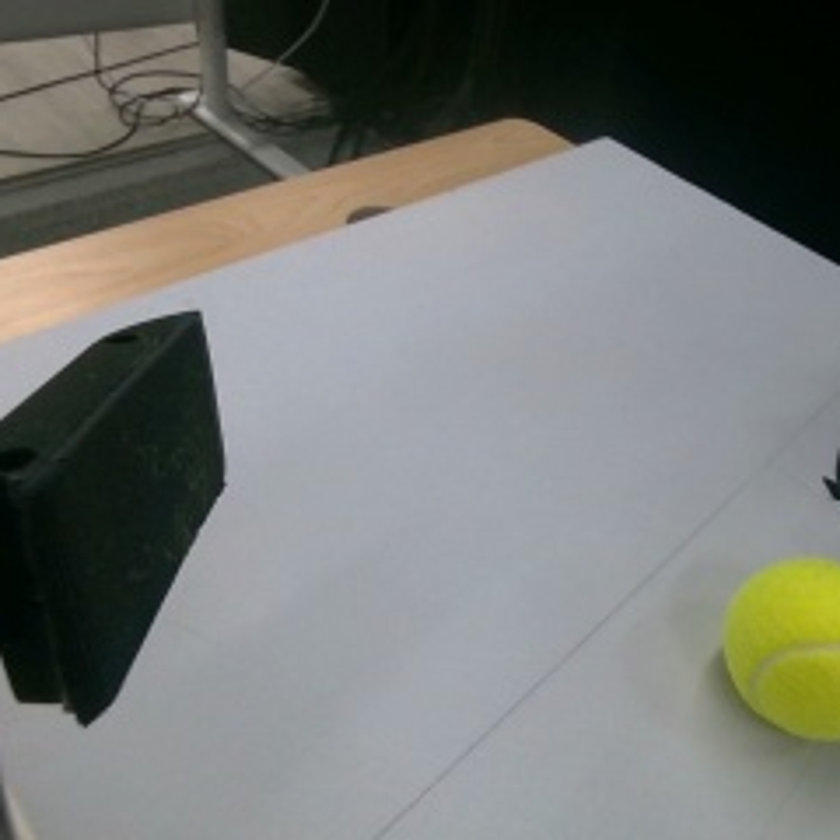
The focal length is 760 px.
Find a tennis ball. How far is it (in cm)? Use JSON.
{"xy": [820, 656], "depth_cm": 26.4}
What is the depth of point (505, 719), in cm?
28.3
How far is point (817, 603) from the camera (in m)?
0.27
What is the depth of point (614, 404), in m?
0.42
